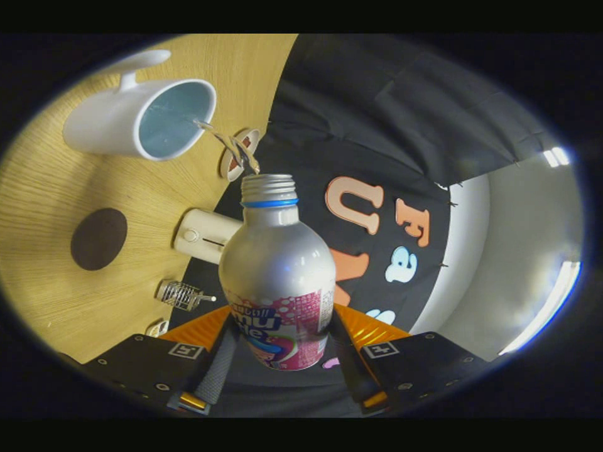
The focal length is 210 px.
breadth of the bottle (millimeters): 62
the bottle camera range (millimeters): 94
